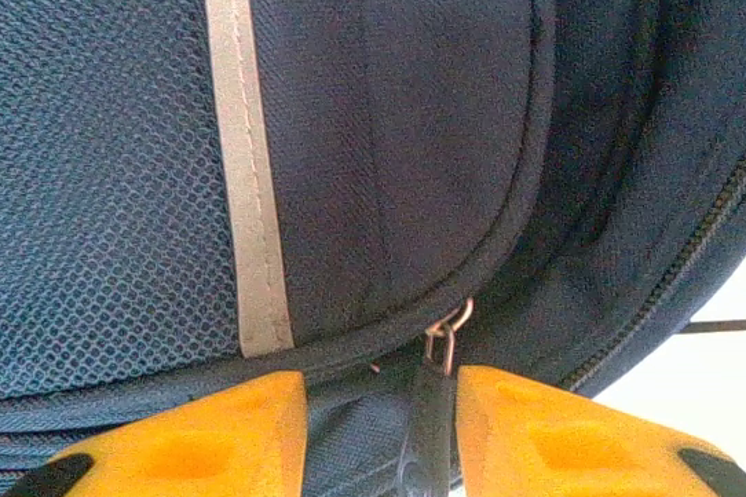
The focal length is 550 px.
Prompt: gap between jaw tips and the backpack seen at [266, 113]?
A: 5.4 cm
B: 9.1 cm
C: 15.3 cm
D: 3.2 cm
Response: A: 5.4 cm

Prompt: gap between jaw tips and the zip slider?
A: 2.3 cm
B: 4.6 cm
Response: A: 2.3 cm

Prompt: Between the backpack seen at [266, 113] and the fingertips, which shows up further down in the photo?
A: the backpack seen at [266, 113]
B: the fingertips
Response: B: the fingertips

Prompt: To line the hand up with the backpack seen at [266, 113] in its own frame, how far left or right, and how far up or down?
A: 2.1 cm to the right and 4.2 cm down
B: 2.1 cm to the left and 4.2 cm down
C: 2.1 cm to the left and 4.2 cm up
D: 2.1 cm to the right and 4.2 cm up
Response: C: 2.1 cm to the left and 4.2 cm up

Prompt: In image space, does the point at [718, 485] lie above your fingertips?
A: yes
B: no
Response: B: no

